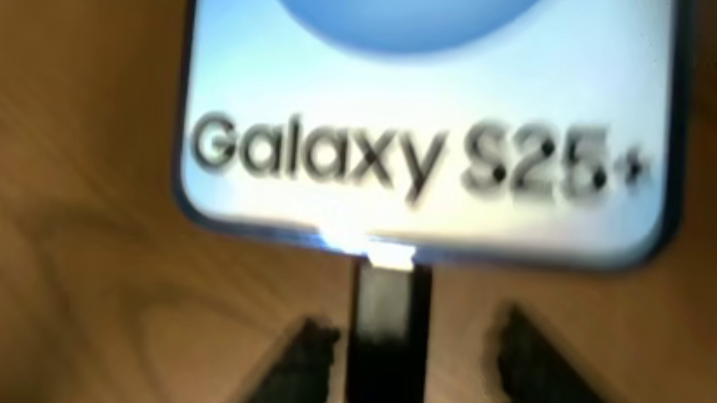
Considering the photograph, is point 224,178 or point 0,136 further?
point 0,136

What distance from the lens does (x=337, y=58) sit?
0.256ft

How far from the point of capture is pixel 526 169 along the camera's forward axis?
70 mm

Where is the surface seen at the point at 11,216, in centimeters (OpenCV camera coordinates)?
(-21.9, 0.8, 37.2)

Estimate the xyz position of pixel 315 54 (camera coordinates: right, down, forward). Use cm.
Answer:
(-0.6, -2.1, 7.9)

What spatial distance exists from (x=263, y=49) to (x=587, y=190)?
4.9cm

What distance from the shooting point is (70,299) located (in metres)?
0.345

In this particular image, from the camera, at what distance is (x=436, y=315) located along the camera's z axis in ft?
0.899

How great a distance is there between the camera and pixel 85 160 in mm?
360

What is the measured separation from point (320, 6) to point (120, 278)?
0.298m

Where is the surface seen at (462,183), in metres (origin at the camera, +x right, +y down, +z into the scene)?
(0.014, -0.002, 0.072)

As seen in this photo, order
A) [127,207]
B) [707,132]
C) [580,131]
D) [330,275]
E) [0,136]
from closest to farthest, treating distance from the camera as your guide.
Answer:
[580,131], [707,132], [330,275], [127,207], [0,136]

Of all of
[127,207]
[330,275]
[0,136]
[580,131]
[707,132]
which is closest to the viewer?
[580,131]

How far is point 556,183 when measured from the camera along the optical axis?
6.9cm

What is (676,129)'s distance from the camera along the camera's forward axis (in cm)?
6.7

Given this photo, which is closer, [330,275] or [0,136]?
[330,275]

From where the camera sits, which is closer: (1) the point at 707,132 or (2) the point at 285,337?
(1) the point at 707,132

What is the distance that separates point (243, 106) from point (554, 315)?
0.213 m

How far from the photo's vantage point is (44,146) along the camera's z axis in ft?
1.225

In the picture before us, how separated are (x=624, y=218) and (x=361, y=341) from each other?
40 mm

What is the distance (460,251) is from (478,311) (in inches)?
8.05

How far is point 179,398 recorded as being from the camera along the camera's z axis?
31.1 cm
